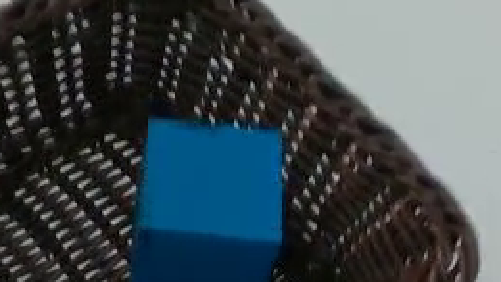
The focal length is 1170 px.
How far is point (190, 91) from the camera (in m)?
0.57
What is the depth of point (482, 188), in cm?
61.9
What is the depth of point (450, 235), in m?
0.44
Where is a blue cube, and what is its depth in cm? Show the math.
Pixel: (208, 221)
Endpoints: (136, 207), (281, 221)
Apparent span = sqrt((281 - 136)^2 + (221 - 207)^2) = 146 px
Real span: about 5.9 cm
Distance from the camera = focal length * real span / apparent span = 1170 * 5.9 / 146 = 47.3 cm
